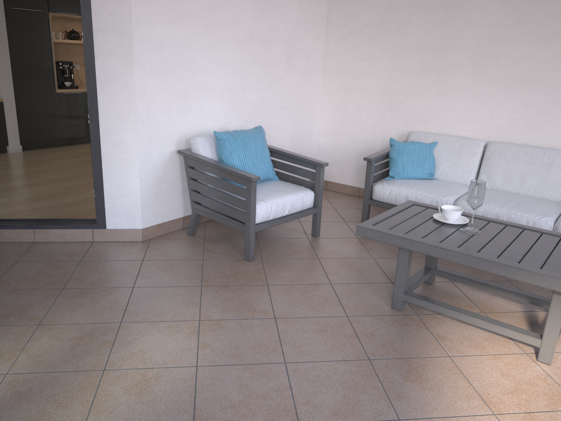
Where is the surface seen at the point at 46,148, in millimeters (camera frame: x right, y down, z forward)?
(-3482, -927, 7239)

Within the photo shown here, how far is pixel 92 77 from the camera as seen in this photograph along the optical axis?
10.5ft

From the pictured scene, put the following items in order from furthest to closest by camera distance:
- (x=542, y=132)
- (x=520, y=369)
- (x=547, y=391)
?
(x=542, y=132) → (x=520, y=369) → (x=547, y=391)

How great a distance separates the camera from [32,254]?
3.28 meters

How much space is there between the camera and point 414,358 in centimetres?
231

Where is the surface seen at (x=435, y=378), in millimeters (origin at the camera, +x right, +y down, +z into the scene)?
(691, 750, 2170)

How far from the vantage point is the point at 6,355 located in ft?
7.21

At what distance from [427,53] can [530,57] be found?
2.76 ft

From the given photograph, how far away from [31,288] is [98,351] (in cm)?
84

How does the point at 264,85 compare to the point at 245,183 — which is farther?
the point at 264,85

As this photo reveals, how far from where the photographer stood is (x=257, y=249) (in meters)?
3.53

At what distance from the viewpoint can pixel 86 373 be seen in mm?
2103

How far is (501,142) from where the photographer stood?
3.90m

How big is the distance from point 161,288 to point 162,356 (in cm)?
70

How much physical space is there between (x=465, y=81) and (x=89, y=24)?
298 cm

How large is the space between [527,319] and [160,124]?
2669 mm

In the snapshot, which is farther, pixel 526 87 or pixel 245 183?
pixel 526 87

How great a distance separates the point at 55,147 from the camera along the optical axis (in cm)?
731

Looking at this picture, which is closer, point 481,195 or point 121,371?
point 121,371

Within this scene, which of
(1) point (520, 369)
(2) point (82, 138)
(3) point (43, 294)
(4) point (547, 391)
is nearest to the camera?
(4) point (547, 391)

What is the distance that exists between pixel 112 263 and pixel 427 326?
2002mm

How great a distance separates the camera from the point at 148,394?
1.99 metres

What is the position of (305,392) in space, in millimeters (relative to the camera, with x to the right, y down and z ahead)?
(105, 765, 2045)
